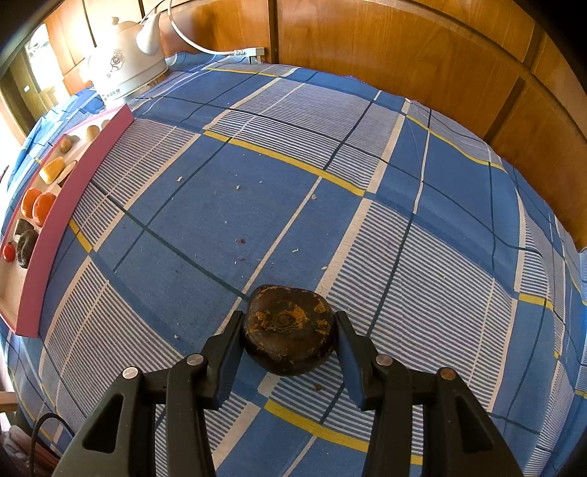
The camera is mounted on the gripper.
What's the camera's distance to pixel (188, 382)?
Answer: The depth is 6.3 cm.
Pixel (277, 136) further away than pixel (300, 384)? Answer yes or no.
Answer: Yes.
What's the camera depth reading for pixel (297, 235)?
Answer: Depth: 14.9 cm.
Camera-to-dark brown round fruit at (288, 330) range?
Answer: I'd estimate 10.0 cm.
Which is closest to the camera between pixel (332, 348) and pixel (329, 98)?
Answer: Pixel (332, 348) is closest.
From this vantage point, how far off is pixel (291, 230)?
Answer: I'd estimate 15.1 cm.
